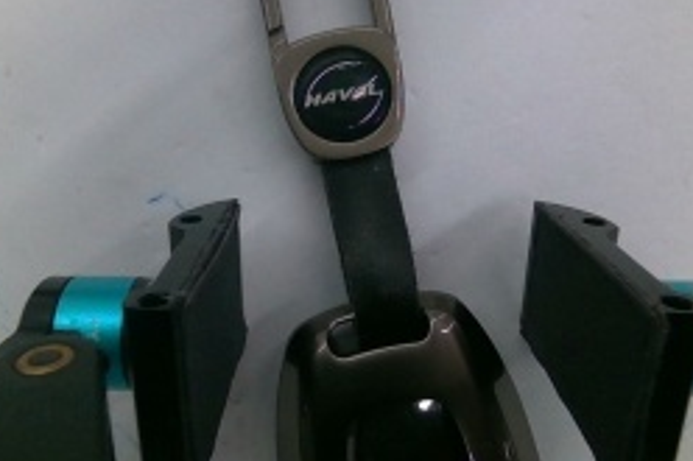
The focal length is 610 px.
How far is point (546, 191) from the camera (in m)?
0.106
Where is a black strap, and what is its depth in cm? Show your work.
Position in the image: (361, 177)
Edge pixels: (355, 161), (394, 341)
Span in the image = √((394 − 355)² + (341 − 161)²) = 184 px
Real span ≈ 2.9 cm
Depth = focal length × real span / span in the image = 610 × 2.9 / 184 = 9.6 cm
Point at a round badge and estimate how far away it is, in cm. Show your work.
Position in the image: (342, 85)
Edge pixels: (310, 61), (375, 126)
Span in the image = √((375 − 310)² + (126 − 61)²) = 92 px
Real span ≈ 1.5 cm
Depth = focal length × real span / span in the image = 610 × 1.5 / 92 = 9.9 cm
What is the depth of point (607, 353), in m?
0.071
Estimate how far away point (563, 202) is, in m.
0.106
